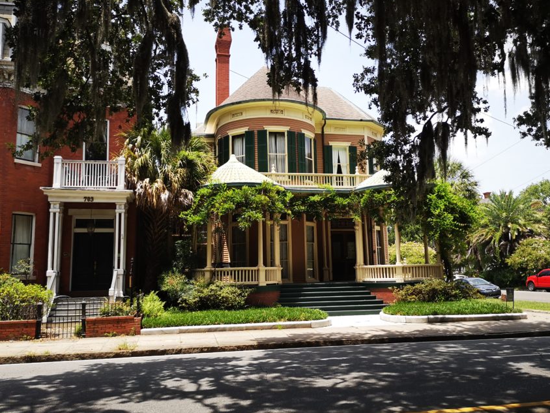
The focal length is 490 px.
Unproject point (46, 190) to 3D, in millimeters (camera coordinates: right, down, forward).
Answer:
(-8227, -567, 17842)

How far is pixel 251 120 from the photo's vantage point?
75.2ft

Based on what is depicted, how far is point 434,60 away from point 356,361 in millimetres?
5848

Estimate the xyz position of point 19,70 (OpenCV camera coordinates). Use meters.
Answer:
(-4.31, -2.30, 8.30)

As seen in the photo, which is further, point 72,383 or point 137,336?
point 137,336

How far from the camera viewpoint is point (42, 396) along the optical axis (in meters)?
7.16

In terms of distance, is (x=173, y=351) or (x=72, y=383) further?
(x=173, y=351)

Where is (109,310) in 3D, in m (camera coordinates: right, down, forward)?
(-4.86, 3.07, 14.65)

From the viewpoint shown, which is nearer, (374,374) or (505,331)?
(374,374)

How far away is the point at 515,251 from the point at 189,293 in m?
31.7

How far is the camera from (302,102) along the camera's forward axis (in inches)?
881

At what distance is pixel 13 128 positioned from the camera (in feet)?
59.5

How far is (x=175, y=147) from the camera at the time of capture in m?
9.46

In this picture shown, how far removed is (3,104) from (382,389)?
17.1 metres

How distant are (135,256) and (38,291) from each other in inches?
245

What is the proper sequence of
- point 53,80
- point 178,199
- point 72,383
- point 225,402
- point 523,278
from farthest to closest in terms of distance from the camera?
point 523,278
point 178,199
point 53,80
point 72,383
point 225,402

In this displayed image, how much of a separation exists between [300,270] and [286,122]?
691cm

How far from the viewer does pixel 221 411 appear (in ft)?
20.0

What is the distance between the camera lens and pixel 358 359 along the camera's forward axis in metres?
9.82

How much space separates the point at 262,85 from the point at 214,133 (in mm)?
4001

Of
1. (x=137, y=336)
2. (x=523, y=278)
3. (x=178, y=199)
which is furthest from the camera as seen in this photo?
(x=523, y=278)

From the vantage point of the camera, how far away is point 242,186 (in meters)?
19.0

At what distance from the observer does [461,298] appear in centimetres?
1923
